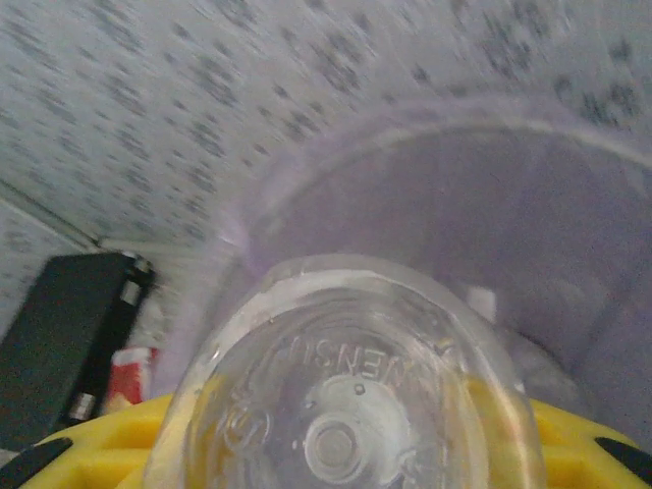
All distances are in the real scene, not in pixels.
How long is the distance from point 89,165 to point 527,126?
552mm

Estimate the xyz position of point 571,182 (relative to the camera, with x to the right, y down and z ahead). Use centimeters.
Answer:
(13.6, -3.5, 22.0)

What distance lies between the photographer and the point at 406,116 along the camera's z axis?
9.61 inches

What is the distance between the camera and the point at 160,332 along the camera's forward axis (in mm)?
604

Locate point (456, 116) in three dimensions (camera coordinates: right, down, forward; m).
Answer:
(0.077, -0.076, 0.235)

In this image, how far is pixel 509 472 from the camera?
0.055 meters

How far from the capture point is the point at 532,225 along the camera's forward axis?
10.56 inches

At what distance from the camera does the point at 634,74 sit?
237 mm

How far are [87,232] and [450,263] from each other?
2.457ft

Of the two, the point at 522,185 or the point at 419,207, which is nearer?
the point at 522,185

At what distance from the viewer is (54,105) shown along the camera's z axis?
44.1cm

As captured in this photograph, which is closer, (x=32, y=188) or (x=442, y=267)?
(x=442, y=267)

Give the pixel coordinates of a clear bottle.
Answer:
(341,418)

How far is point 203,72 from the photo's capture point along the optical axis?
0.335 metres

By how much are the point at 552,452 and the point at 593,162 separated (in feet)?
0.629

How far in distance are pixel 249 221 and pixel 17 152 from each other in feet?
1.762

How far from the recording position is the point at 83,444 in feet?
0.203

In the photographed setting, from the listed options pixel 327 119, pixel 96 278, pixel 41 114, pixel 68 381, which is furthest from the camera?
pixel 96 278
